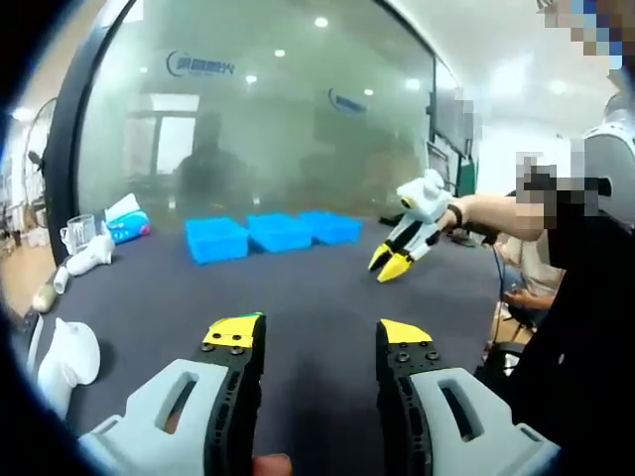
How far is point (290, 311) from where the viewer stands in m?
0.255

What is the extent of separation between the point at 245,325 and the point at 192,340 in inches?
5.86

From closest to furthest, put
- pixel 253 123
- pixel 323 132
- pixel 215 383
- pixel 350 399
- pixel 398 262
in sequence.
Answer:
pixel 215 383
pixel 350 399
pixel 398 262
pixel 253 123
pixel 323 132

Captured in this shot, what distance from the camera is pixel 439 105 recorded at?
2.118ft

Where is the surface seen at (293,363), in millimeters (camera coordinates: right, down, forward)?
(-30, 126, 171)

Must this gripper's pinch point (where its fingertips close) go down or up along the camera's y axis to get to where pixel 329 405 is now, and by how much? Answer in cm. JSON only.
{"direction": "down", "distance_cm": 9.0}

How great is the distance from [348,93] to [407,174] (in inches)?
25.77

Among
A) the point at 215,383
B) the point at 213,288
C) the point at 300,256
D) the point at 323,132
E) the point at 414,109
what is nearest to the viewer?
the point at 215,383

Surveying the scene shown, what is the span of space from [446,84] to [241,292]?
43.43 inches

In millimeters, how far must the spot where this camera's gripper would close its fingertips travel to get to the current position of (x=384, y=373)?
62

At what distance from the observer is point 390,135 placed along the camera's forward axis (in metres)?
1.041

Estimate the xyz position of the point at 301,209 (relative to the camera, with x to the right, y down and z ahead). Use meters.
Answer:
(-0.090, -0.083, 0.815)

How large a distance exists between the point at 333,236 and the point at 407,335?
1.536ft

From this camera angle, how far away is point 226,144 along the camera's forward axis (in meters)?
0.570

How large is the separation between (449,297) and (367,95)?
3.151 ft

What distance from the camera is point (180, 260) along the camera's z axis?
1.126 feet

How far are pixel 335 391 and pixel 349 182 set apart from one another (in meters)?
0.881

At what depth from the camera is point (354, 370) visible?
167mm

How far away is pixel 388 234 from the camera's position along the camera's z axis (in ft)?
2.355

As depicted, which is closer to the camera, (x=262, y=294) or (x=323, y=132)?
(x=262, y=294)

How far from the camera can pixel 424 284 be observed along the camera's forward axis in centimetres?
35.7

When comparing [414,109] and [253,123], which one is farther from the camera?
[414,109]

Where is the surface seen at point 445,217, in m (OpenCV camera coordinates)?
(0.213, -0.024, 0.325)

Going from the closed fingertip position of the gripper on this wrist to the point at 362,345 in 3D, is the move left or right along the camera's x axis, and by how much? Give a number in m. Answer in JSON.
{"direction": "right", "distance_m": 0.044}

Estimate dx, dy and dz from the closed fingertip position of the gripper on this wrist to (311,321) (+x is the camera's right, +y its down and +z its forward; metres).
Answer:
(-0.014, 0.060, 0.114)

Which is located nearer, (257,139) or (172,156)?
(172,156)

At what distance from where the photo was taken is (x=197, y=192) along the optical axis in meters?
0.557
